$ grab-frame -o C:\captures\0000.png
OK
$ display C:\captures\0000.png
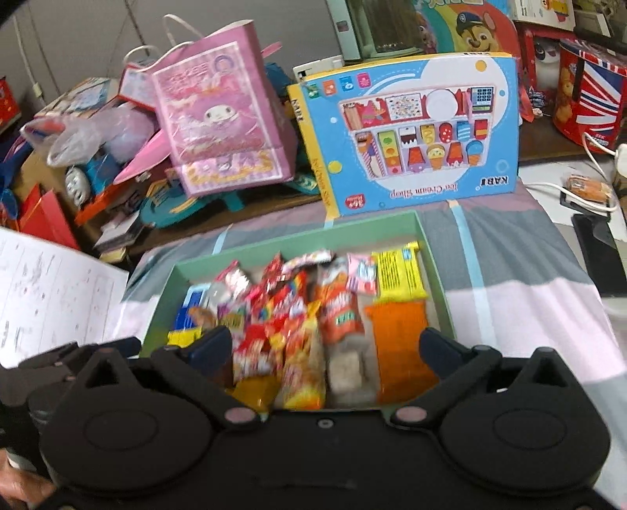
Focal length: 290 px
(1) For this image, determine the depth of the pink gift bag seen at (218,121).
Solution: 38.3 centimeters
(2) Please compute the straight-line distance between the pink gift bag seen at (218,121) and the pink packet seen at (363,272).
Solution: 30.5 centimeters
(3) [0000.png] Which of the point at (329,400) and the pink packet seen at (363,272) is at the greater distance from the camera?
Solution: the pink packet seen at (363,272)
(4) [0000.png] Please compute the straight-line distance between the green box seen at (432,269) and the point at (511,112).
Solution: 28.1 centimeters
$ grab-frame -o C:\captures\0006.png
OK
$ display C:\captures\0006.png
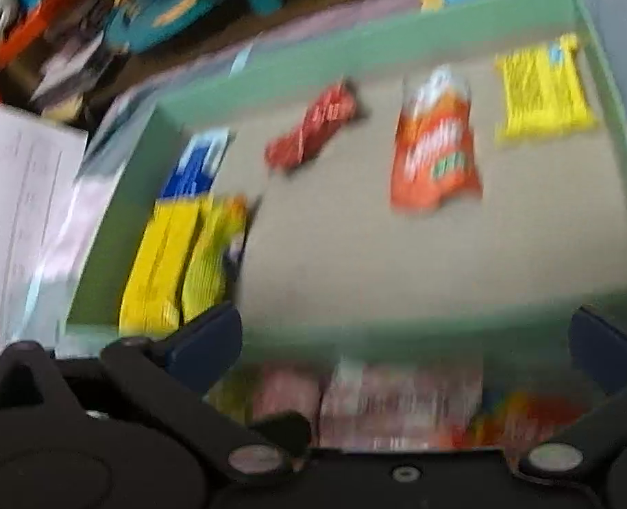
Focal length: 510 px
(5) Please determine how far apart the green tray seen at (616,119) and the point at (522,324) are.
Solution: 12.3 centimeters
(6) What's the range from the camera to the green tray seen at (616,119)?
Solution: 22.3 centimeters
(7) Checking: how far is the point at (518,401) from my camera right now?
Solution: 22.2 centimeters
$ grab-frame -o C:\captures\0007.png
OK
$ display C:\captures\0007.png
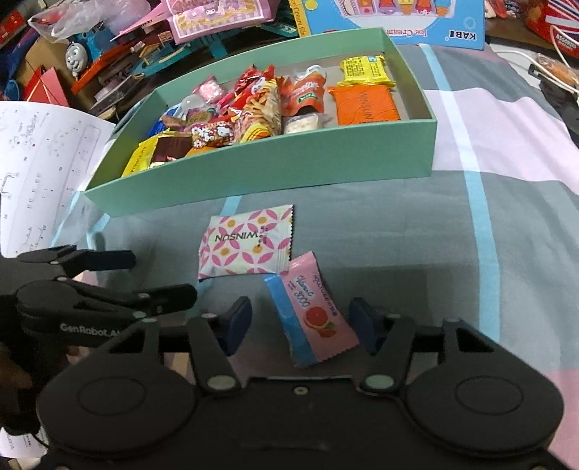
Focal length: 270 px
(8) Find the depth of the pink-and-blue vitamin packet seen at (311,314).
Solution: 16.8 centimeters
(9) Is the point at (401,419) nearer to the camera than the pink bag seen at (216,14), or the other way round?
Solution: the point at (401,419)
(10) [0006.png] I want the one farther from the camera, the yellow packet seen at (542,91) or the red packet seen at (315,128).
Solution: the red packet
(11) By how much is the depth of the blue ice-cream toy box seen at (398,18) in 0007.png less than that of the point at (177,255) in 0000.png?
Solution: 24.2 centimeters
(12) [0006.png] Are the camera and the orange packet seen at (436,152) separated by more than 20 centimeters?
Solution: yes
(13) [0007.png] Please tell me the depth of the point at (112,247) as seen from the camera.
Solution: 26.9 centimeters
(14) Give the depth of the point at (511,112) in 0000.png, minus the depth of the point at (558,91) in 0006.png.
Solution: 4.8 centimeters
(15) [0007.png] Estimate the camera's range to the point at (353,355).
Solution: 15.0 centimeters
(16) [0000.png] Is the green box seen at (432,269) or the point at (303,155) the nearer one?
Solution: the green box seen at (432,269)
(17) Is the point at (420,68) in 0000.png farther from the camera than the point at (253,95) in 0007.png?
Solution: yes
